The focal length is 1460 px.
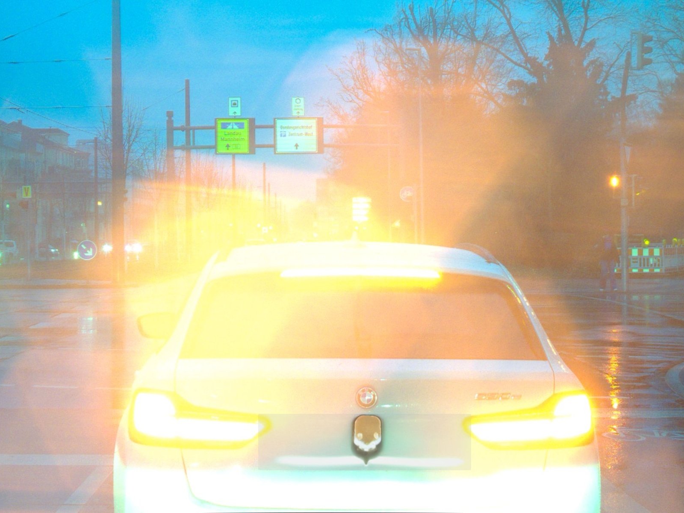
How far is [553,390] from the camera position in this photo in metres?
4.92

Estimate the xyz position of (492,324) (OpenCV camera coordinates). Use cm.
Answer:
(50, 22, 487)

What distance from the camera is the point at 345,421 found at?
4.87 m

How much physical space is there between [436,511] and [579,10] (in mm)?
12564

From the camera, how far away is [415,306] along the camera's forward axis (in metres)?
4.90

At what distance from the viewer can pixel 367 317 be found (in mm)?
4917

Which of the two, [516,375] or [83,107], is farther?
[83,107]

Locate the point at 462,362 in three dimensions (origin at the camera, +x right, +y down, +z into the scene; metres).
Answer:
(0.41, 0.36, 4.94)

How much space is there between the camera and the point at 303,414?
192 inches

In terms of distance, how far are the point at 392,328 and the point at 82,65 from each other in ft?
148

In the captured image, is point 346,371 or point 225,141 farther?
point 225,141

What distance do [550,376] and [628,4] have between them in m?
12.4

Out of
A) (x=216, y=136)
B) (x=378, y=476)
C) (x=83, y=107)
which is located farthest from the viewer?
(x=216, y=136)

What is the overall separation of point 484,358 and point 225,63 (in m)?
64.8

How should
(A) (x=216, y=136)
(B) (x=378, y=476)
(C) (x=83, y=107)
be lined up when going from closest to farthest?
(B) (x=378, y=476) < (C) (x=83, y=107) < (A) (x=216, y=136)

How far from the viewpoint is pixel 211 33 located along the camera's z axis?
6858 centimetres

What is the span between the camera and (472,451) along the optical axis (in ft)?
16.1

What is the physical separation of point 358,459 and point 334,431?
12 centimetres

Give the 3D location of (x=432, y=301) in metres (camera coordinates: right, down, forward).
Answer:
(0.31, 0.15, 4.92)

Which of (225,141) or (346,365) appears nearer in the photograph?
(346,365)

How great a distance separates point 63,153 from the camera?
146 ft

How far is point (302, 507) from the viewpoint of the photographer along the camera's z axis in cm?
484

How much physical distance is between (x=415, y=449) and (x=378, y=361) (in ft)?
1.03
